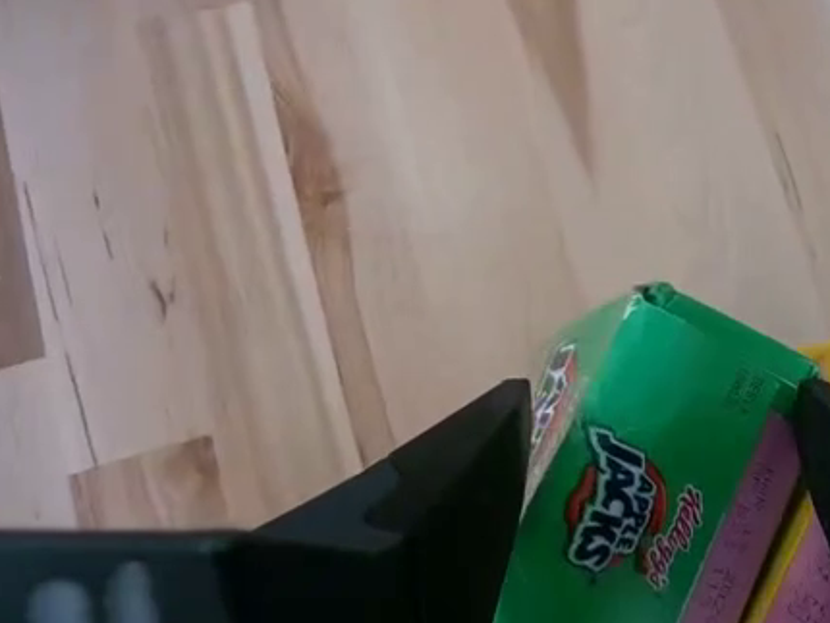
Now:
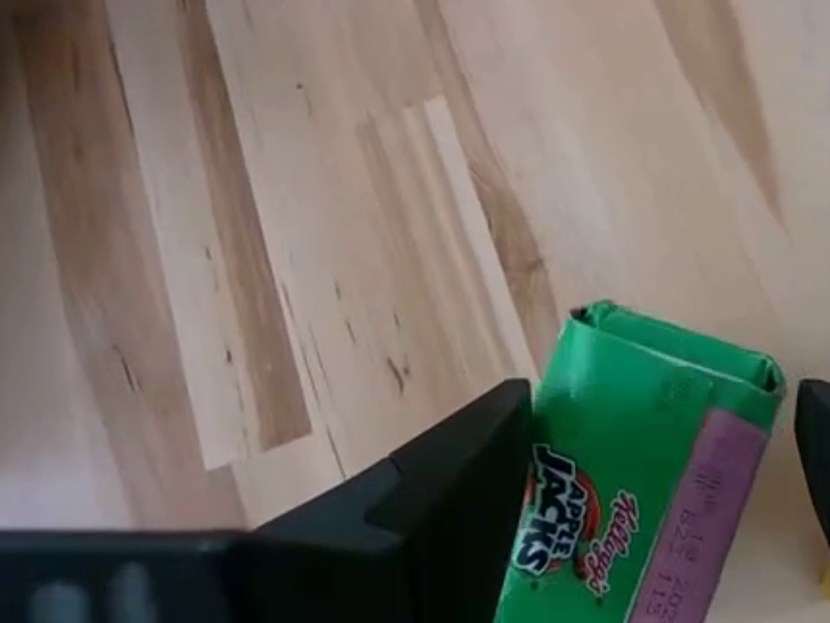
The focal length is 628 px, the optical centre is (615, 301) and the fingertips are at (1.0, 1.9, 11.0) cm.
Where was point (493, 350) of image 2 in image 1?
[277, 282]
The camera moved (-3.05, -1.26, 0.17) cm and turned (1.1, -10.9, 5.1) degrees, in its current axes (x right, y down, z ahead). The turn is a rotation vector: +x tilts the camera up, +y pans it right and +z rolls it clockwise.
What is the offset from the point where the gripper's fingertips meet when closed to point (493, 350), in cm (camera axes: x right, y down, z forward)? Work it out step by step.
Same point in image 1: (277, 282)
Lens distortion: small
With the camera's turn undone = (277, 282) rotated by (-1.1, 10.9, -5.1) degrees = (418, 318)
Shift in x = 418 - 493 = -75 px
Pixels from centre = 418 - 615 = -197 px
Depth = (focal length × move right - pixels from centre × move ahead) / shift = (628 × (-3.05) - (-197) × 0.17) / (-75) = (-1915.4 - (-33.49)) / (-75) = -1881.91 / (-75) = 25.1 cm
Right of the camera = (x - centre x) × depth / focal length = (493 - 615) × 25.1 / 628 = -4.9 cm
Down from the camera = (y - centre y) × depth / focal length = (350 - 301) × 25.1 / 628 = 2.0 cm
From the fingertips = (right, down, depth) - fingertips = (-4.9, 2.0, 25.1) - (1.0, 1.9, 11.0) = (-5.9, 0.1, 14.1) cm
Is that point where the fingertips would close? no
